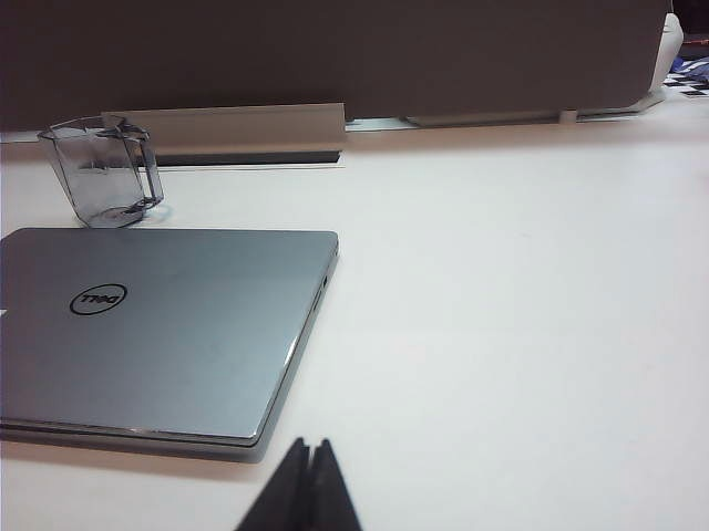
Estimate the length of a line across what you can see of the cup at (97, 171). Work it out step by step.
Real span ≈ 9.6 cm
Endpoints: (63, 188), (150, 146)
Apparent span = √((150 − 63)² + (188 − 146)²) = 97 px
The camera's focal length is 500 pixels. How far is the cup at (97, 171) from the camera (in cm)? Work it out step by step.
Depth = focal length × real span ÷ apparent span = 500 × 9.6 ÷ 97 = 49.5 cm
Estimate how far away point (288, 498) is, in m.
0.081
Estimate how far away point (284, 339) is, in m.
0.331
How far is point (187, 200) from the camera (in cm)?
58.8
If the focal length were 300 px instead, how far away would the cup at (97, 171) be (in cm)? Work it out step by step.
Depth = focal length × real span ÷ apparent span = 300 × 9.6 ÷ 97 = 29.7 cm
